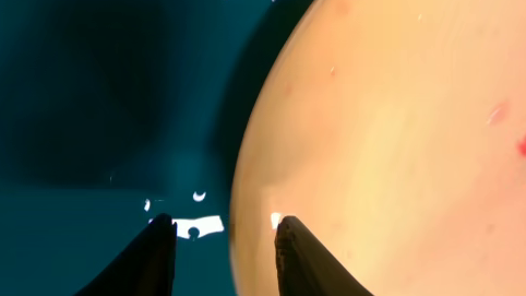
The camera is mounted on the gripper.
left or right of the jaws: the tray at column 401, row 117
Right
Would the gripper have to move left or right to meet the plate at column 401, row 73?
Right
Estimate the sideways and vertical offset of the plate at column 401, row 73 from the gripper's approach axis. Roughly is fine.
Right: 6 cm; up: 3 cm
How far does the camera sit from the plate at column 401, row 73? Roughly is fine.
11 cm
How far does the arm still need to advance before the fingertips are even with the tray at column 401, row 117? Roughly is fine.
3 cm
